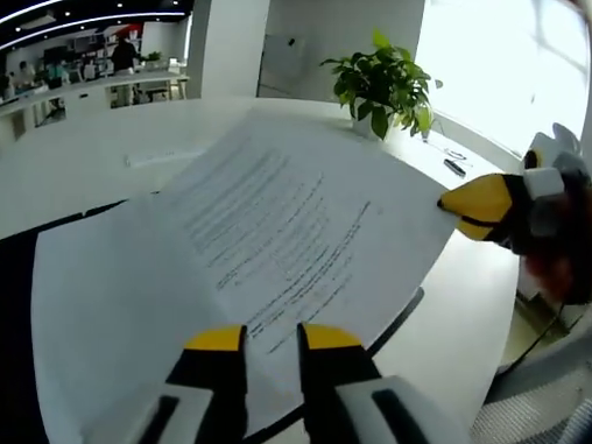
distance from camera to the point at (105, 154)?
About 0.377 meters.
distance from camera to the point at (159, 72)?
About 2.182 meters.
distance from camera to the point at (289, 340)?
About 0.171 meters.
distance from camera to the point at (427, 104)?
About 0.666 meters.
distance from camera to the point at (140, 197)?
About 0.278 meters.
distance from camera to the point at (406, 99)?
About 0.587 meters.
